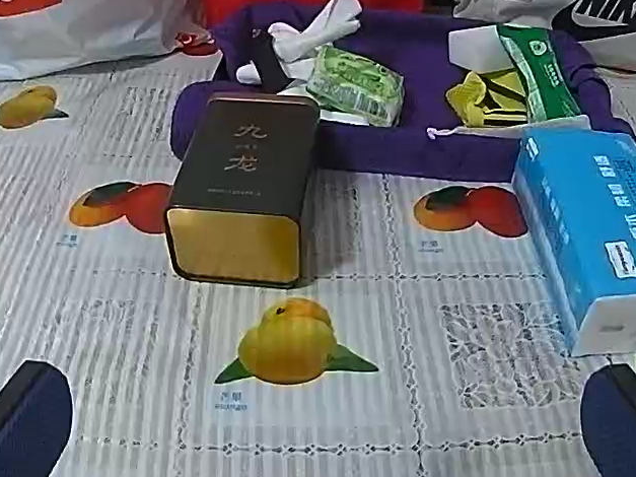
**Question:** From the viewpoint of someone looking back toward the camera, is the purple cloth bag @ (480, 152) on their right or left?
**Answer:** left

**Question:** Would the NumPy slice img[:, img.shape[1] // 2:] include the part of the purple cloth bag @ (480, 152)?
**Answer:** yes

